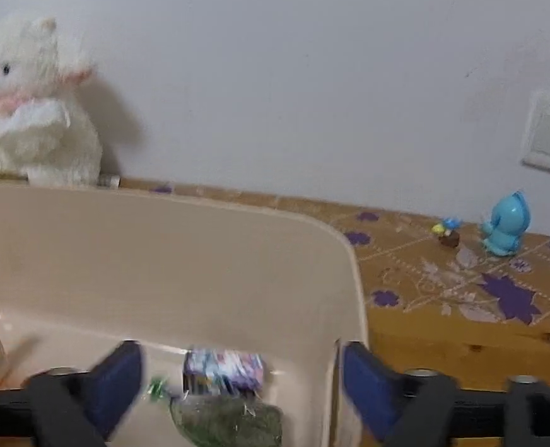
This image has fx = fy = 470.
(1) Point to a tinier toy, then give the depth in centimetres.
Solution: (x=446, y=234), 49cm
